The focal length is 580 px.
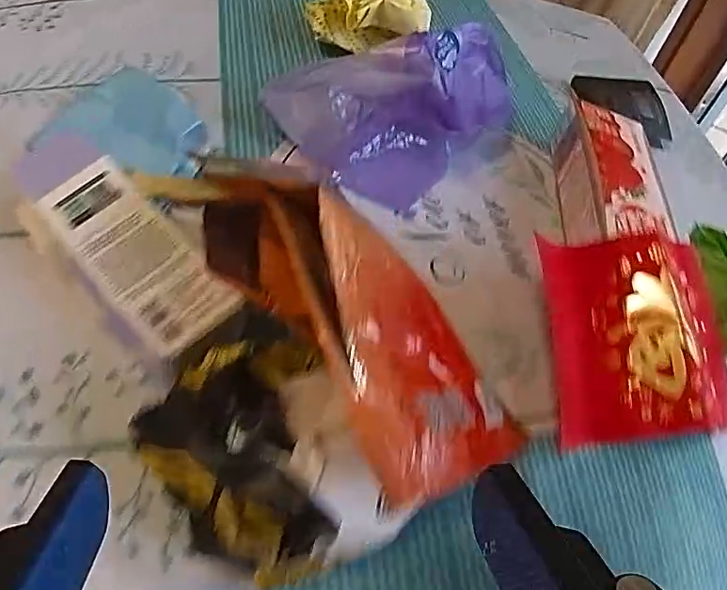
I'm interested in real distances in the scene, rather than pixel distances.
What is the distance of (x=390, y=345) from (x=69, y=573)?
0.103 m

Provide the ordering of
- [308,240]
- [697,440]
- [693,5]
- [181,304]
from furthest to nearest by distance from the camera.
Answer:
1. [693,5]
2. [697,440]
3. [181,304]
4. [308,240]

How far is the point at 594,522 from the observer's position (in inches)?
8.49

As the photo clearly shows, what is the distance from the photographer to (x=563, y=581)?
0.252 feet

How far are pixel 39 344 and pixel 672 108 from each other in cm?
51.8

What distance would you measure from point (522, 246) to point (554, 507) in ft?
0.440

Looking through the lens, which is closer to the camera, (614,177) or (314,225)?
(314,225)

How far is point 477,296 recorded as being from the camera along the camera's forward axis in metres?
0.265

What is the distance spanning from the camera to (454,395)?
0.179 meters

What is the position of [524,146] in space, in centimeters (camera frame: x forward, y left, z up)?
(34.3, -10.2, 9.3)

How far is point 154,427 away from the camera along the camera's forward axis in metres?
0.151

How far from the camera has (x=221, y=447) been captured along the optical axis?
0.489 feet

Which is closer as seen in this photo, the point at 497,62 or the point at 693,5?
the point at 497,62

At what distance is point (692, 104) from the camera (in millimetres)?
841

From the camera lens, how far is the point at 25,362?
0.193 metres

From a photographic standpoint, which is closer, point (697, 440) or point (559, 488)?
point (559, 488)

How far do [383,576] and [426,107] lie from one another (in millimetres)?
204

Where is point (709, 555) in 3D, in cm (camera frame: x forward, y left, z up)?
(22.0, -17.1, -11.9)

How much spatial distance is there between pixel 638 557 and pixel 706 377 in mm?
84

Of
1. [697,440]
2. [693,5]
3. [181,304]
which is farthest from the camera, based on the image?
[693,5]

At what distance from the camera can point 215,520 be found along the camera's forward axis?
0.146 metres

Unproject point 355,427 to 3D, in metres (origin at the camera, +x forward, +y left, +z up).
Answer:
(0.138, 0.002, -0.032)

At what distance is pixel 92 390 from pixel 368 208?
154 mm
